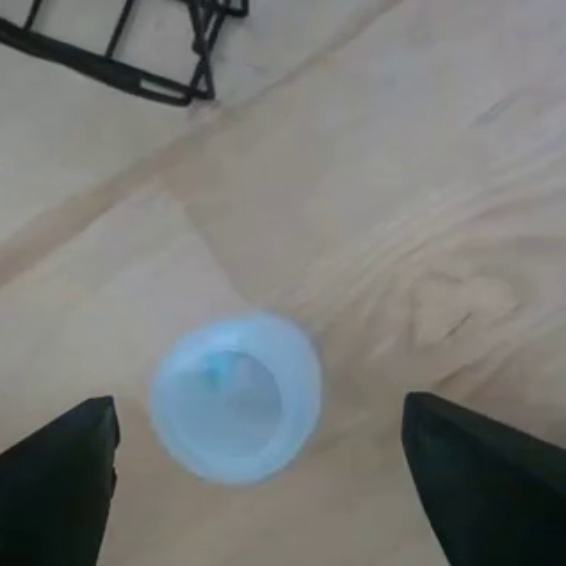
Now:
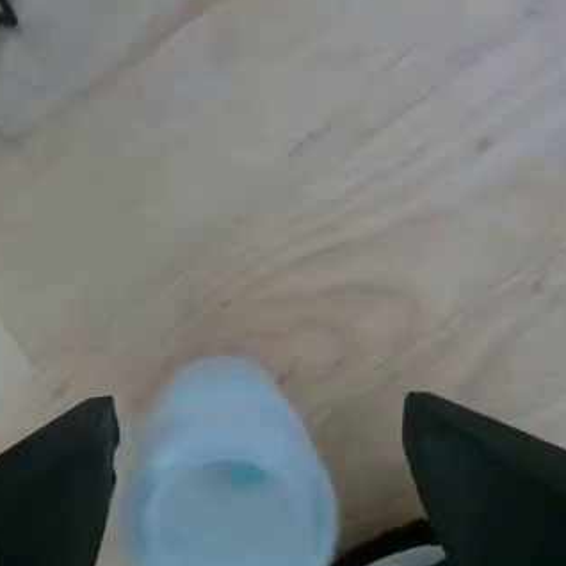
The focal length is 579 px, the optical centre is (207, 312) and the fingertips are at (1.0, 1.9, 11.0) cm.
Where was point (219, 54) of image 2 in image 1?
[416, 36]
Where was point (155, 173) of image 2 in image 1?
[354, 140]
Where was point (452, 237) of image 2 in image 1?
out of view
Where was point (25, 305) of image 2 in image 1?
[238, 249]
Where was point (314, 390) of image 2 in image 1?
[493, 330]
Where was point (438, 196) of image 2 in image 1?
out of view
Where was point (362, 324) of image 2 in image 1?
[540, 274]
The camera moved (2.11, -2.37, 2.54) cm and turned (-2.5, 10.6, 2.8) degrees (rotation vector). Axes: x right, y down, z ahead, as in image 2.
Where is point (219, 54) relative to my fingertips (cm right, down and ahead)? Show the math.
Same point in image 1: (416, 36)
Lens distortion: small
Without the rotation = (416, 36) rotated by (2.5, -10.6, -2.8) degrees = (291, 11)
Parallax in x = 291 - 219 = 72 px
Pixels from centre = 291 - 207 = 84 px
Depth = (focal length * move right - pixels from centre * move ahead) / parallax = (579 * 2.11 - 84 * 2.54) / 72 = (1221.69 - 213.36) / 72 = 1008.33 / 72 = 14.0 cm
Right of the camera = (x - centre x) * depth / focal length = (219 - 207) * 14.0 / 579 = 0.3 cm
Down from the camera = (y - centre y) * depth / focal length = (54 - 312) * 14.0 / 579 = -6.2 cm
Offset = (right, down, depth) - fingertips = (0.3, -6.2, 14.0) - (1.0, 1.9, 11.0) = (-0.7, -8.1, 3.0) cm
If I closed now, would that point be between the fingertips? no
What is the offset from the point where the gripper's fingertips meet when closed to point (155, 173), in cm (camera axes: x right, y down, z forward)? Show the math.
Same point in image 1: (354, 140)
Lens distortion: small
Without the rotation = (354, 140) rotated by (2.5, -10.6, -2.8) degrees = (236, 113)
Parallax in x = 236 - 155 = 81 px
Pixels from centre = 236 - 207 = 29 px
Depth = (focal length * move right - pixels from centre * move ahead) / parallax = (579 * 2.11 - 29 * 2.54) / 81 = (1221.69 - 73.66) / 81 = 1148.03 / 81 = 14.2 cm
Right of the camera = (x - centre x) * depth / focal length = (155 - 207) * 14.2 / 579 = -1.3 cm
Down from the camera = (y - centre y) * depth / focal length = (173 - 312) * 14.2 / 579 = -3.4 cm
Offset = (right, down, depth) - fingertips = (-1.3, -3.4, 14.2) - (1.0, 1.9, 11.0) = (-2.3, -5.3, 3.2) cm
If I closed now, would that point be between the fingertips? no
